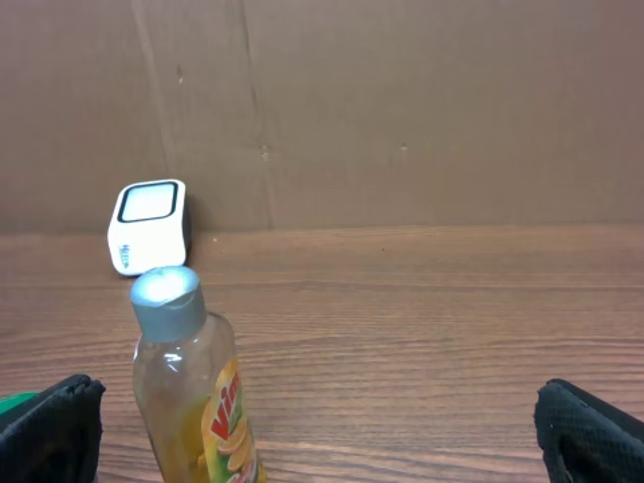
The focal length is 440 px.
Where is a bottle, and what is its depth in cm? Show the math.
Location: (188, 388)
Endpoints: (134, 392), (237, 369)
Size in pixels = √((237 − 134)² + (392 − 369)²) = 106 px
Actual size ≈ 4.9 cm
Depth = focal length × actual size ÷ size in pixels = 440 × 4.9 ÷ 106 = 20.3 cm
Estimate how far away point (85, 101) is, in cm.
61.3
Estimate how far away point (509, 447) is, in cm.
29.2
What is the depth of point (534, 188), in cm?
58.9
